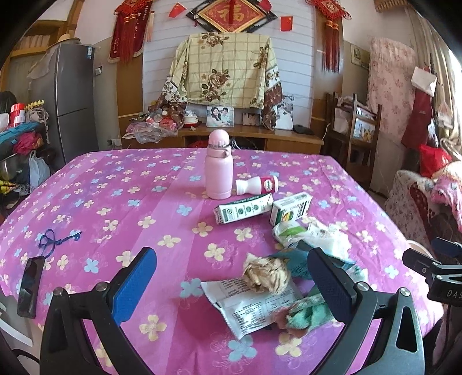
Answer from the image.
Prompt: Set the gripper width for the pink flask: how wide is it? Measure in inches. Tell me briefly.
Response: About 2.6 inches, judging by the image.

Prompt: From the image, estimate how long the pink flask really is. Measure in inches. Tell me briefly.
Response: Best guess, 6.6 inches.

